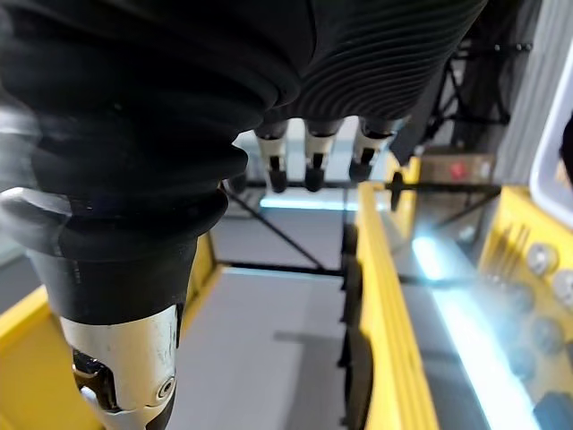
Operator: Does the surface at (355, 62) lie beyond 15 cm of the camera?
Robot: No.
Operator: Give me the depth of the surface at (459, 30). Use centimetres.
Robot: 6.9 cm.
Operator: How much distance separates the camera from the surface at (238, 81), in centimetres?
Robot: 5.4 cm.
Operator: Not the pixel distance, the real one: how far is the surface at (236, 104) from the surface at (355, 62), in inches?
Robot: 1.6 in.
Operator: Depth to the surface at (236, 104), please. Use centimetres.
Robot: 5.6 cm.
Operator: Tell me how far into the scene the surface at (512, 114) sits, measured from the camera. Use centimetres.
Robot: 106.5 cm.
